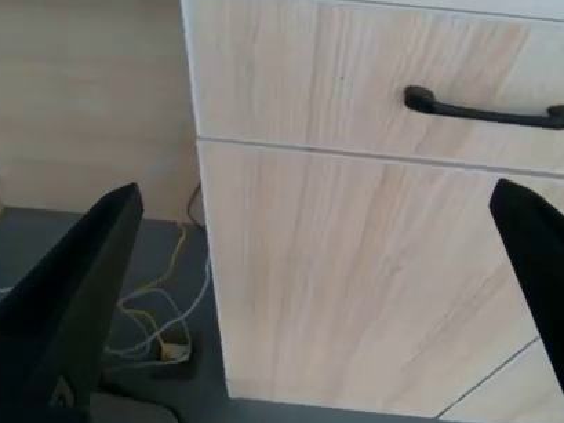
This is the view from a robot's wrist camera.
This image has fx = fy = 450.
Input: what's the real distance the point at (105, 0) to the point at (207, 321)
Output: 74.5cm
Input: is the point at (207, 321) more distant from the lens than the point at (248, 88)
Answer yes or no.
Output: yes
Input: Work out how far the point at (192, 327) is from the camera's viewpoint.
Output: 113.2cm
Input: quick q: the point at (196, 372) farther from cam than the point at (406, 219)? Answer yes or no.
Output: yes
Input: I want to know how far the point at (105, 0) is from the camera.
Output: 80.6cm
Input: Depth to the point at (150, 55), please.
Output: 88.1cm
